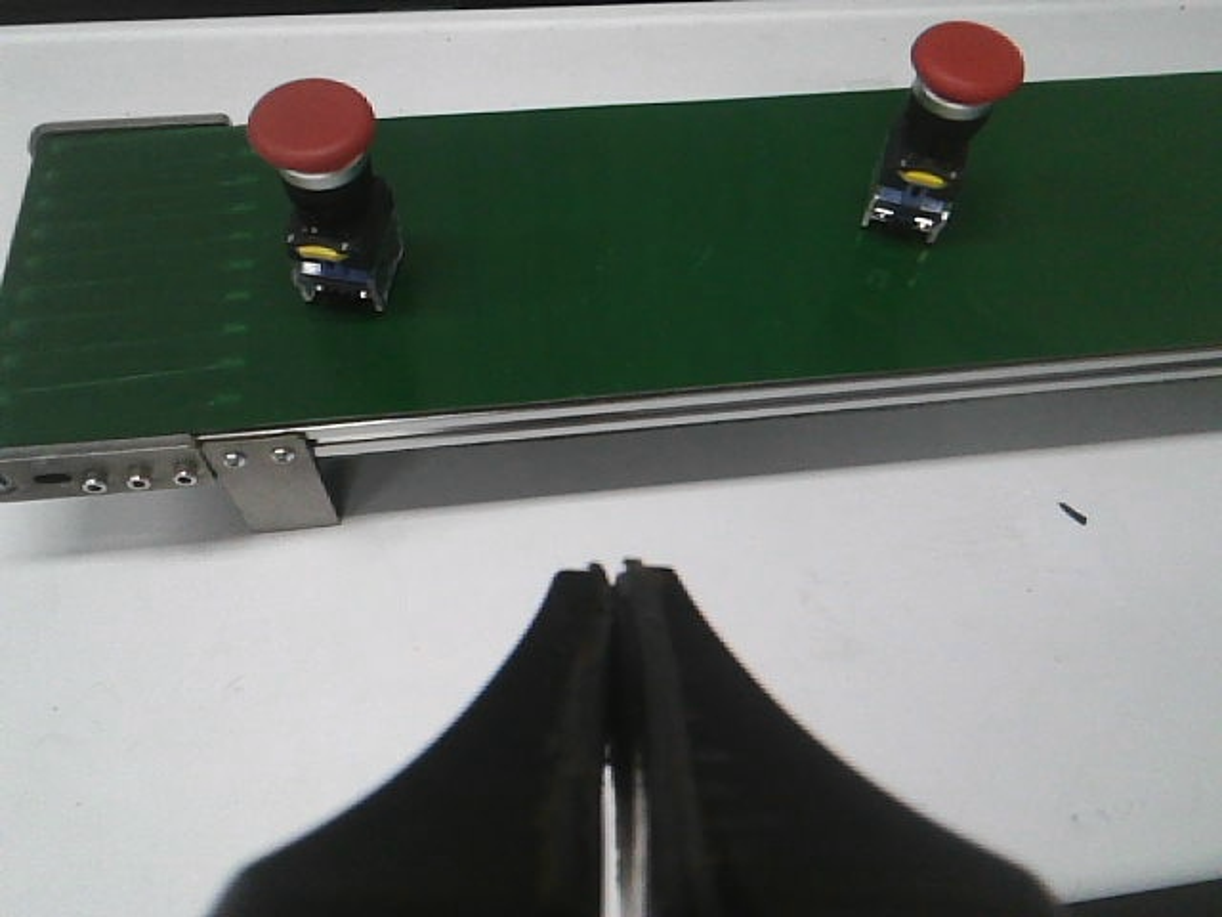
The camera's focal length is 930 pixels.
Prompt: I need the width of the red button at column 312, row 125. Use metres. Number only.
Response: 0.04

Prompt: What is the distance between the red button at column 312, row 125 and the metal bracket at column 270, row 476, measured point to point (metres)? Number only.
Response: 0.12

